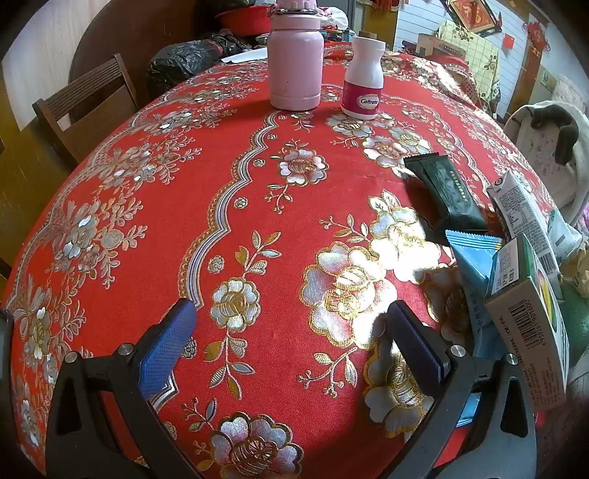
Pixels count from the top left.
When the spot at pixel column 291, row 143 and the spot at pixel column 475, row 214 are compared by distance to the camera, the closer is the spot at pixel column 475, row 214.
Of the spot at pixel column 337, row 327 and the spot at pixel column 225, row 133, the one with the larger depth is the spot at pixel column 225, row 133.
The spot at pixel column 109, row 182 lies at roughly 18.4 cm from the camera.
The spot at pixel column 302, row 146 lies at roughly 20.2 cm from the camera.
